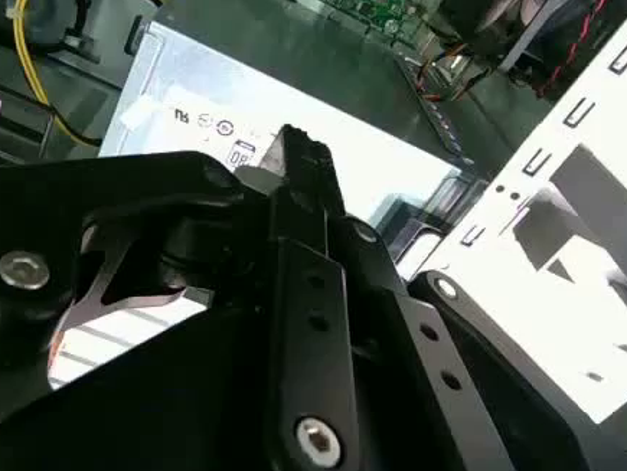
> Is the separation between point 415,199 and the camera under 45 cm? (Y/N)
Y
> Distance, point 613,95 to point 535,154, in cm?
3.1 cm
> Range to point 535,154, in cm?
Its depth is about 21.3 cm.
